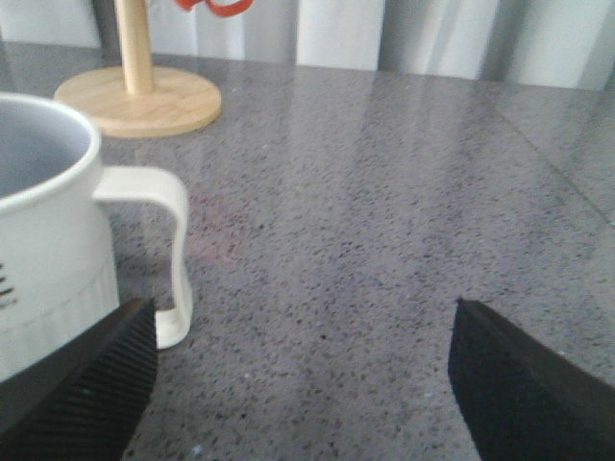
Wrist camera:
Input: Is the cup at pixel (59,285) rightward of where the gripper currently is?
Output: No
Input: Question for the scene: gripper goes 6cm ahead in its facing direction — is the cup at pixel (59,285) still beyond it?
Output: No
